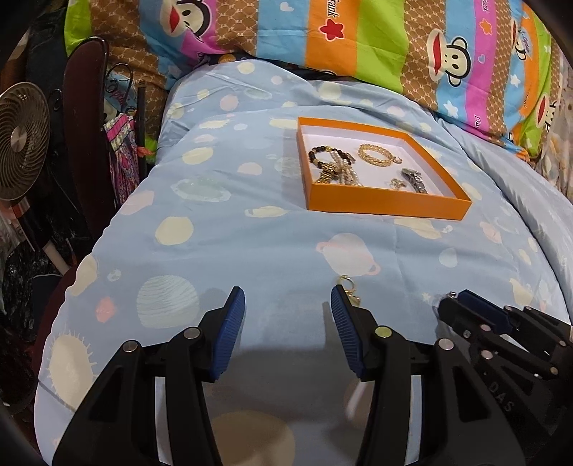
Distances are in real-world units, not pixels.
What distance is there between the spot at pixel 221,324 and the spot at pixel 472,212? Tell me briefly.
approx 0.34 m
Tell me the distance from the viewpoint to the spot at pixel 472,212. Answer in a sentence.
Its depth is about 0.23 m.
Between the spot at pixel 232,419 and the spot at pixel 106,155, how far is it? Tell me briefly.
About 0.53 m apart.
For the spot at pixel 277,371 and the spot at pixel 106,155, which is farther from the camera? Answer in a sentence.
That's the spot at pixel 106,155.
Find the distance between the spot at pixel 232,419 and the camera. Tell me briefly.
0.09 m from the camera.
What distance separates the spot at pixel 221,324 from the camera? Answer in a sentence.
It's 0.08 m away.
Can you tell if the spot at pixel 346,134 is more than 0.8 m away from the camera? (Y/N)
N
